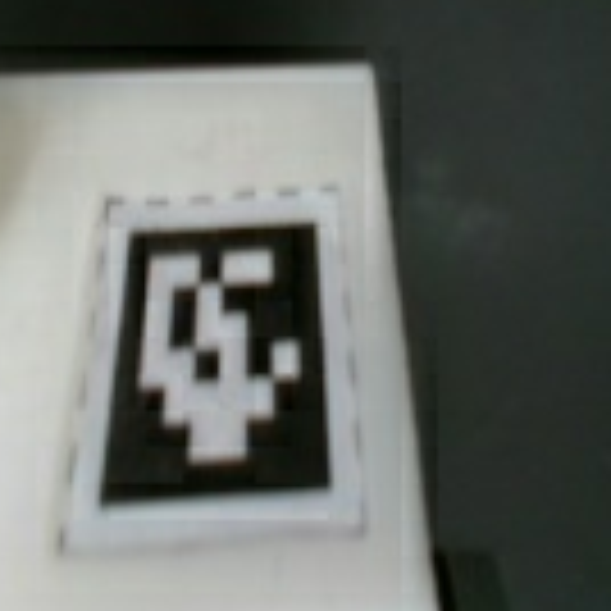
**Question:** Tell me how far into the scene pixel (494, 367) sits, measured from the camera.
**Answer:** 16.3 cm.

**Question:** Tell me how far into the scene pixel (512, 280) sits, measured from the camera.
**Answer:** 15.2 cm.

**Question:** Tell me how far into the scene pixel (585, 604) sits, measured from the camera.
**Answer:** 19.6 cm.

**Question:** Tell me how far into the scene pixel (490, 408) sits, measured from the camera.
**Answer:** 16.8 cm.

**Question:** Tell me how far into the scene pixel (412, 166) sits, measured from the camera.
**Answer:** 14.1 cm.

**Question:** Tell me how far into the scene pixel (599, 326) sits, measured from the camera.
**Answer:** 15.7 cm.

